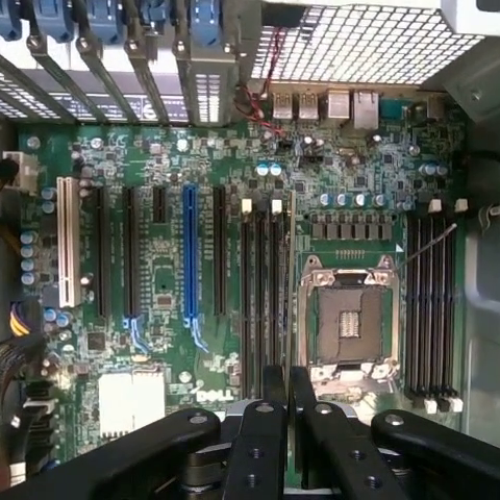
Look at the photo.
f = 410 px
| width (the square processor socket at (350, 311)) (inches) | 2 |
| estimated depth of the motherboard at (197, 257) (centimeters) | 29 |
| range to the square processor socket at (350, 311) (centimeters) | 30 |
